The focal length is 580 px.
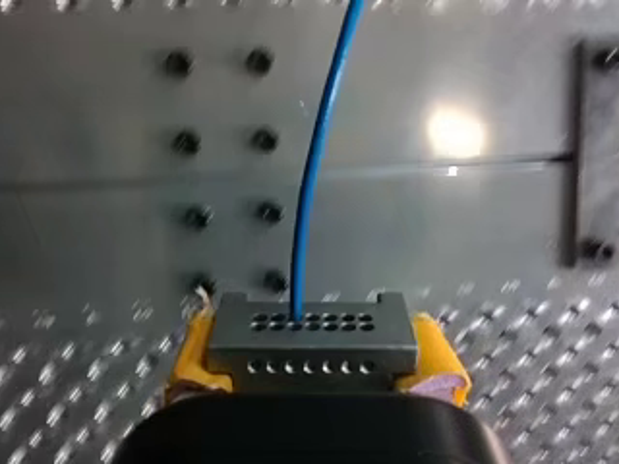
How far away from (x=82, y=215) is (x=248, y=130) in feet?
0.24

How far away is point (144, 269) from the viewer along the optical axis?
0.24 meters

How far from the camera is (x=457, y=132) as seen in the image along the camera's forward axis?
0.793 ft

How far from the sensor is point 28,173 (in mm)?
226

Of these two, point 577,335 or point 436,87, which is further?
point 577,335

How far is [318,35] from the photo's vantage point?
0.748ft

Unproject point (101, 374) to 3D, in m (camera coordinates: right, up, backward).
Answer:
(-0.089, -0.061, -0.247)

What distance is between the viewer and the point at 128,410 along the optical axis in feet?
0.83

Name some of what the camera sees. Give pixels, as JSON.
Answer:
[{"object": "blue cable", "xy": [310, 165]}, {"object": "grey connector", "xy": [312, 335]}]

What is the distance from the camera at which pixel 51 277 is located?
236mm

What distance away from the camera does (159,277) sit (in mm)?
241

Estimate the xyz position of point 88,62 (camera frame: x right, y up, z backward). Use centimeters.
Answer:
(-8.3, 6.4, -22.1)

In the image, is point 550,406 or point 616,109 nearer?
point 616,109

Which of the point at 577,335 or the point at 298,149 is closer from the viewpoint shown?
the point at 298,149

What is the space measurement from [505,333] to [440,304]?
0.04m

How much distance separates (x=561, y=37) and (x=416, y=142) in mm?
71

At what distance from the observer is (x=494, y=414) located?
27.2 centimetres

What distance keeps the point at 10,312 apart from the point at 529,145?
8.85 inches
